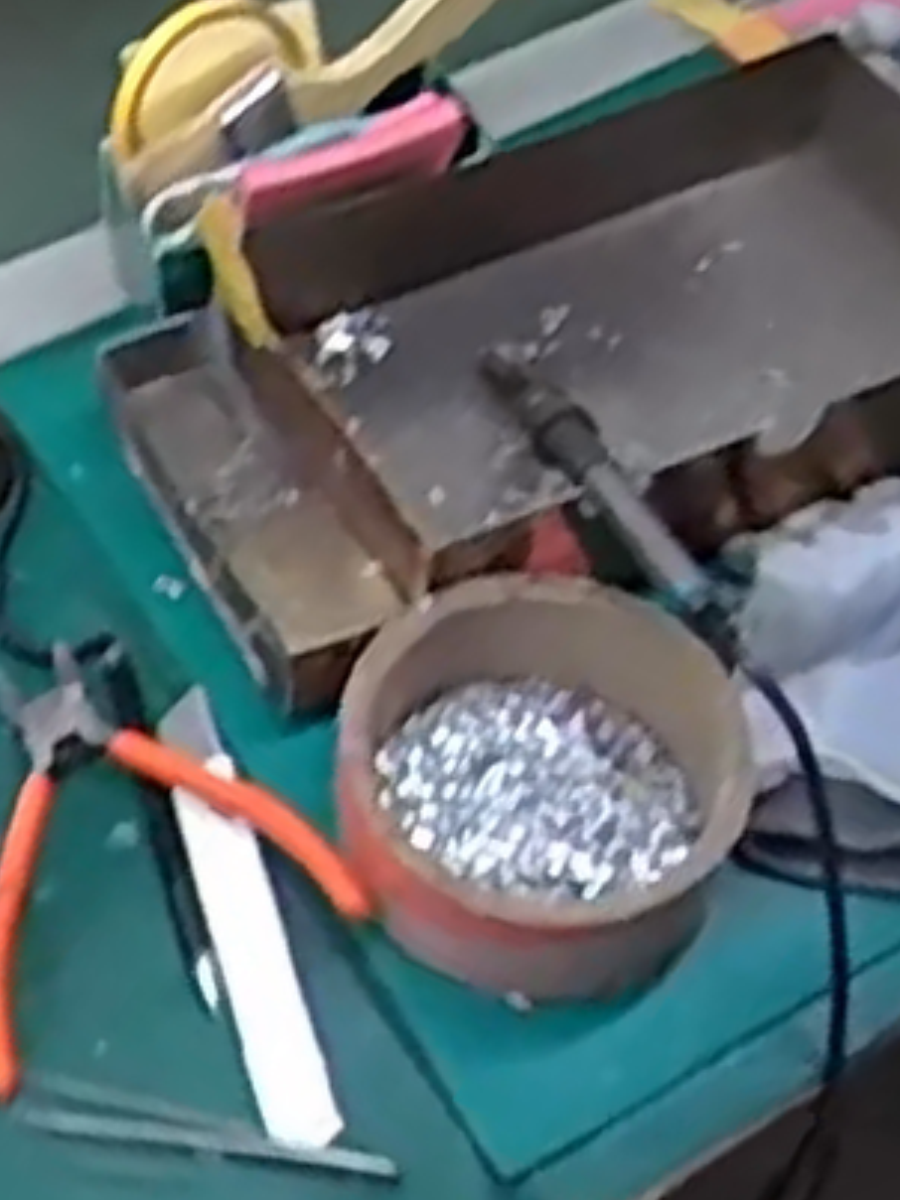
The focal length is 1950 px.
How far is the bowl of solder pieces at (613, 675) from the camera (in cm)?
61.3
